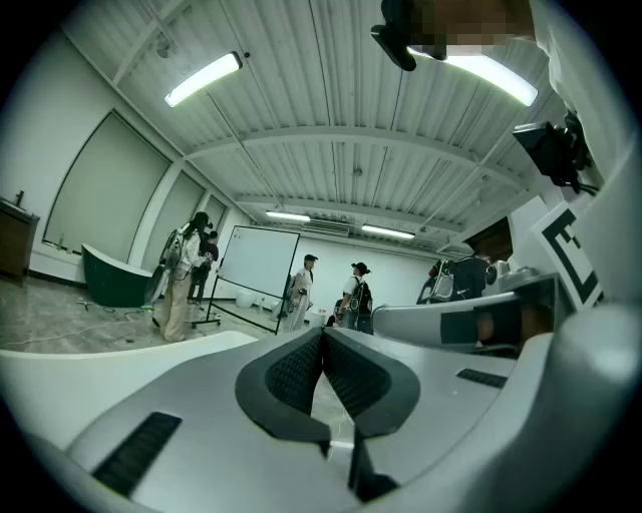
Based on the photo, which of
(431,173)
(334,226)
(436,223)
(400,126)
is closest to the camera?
(400,126)

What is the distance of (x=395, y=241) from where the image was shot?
5130 millimetres

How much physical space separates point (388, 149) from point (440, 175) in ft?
3.82

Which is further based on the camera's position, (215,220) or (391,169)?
(215,220)

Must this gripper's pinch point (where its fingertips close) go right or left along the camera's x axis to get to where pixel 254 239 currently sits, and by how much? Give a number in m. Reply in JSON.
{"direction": "left", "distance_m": 1.275}

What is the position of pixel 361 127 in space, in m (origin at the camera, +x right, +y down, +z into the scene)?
(0.595, -1.908, 1.822)

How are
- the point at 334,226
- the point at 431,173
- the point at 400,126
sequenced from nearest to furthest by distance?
1. the point at 400,126
2. the point at 431,173
3. the point at 334,226

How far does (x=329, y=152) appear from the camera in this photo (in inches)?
96.47

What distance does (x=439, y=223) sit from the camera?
11.658 feet

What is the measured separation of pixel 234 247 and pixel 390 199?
363.7cm

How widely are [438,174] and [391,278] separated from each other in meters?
3.61

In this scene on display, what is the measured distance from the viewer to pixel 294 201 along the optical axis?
4101 millimetres

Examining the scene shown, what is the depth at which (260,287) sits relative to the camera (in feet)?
8.09

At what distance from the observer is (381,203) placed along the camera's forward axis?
3606 mm

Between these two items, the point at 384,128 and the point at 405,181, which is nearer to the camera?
the point at 384,128

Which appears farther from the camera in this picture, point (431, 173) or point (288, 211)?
point (288, 211)

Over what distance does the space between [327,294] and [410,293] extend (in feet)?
9.68

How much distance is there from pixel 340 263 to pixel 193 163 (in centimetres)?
504.5

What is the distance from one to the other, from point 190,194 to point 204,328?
3194 millimetres

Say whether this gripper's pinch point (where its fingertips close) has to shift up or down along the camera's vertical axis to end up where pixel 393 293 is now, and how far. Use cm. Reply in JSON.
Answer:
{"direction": "down", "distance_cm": 125.2}

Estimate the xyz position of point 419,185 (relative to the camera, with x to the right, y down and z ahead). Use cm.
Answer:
(204.7, -145.8, 267.7)

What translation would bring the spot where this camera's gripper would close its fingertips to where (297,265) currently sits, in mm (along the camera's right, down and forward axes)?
(-845, 278, 5067)

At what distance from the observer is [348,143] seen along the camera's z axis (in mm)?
2186

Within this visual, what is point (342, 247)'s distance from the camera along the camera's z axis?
5.23 metres

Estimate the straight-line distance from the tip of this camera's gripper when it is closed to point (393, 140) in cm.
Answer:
255.0

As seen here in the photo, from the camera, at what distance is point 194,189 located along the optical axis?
9.960 feet

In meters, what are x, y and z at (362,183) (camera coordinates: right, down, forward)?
(0.898, -1.575, 3.079)
